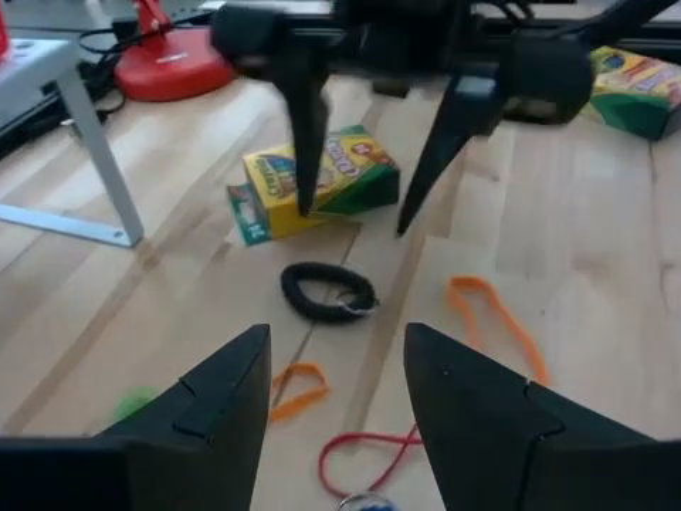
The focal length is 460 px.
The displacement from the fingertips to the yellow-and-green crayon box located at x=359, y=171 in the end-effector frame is 30mm to the right, 5mm up and 220mm forward.
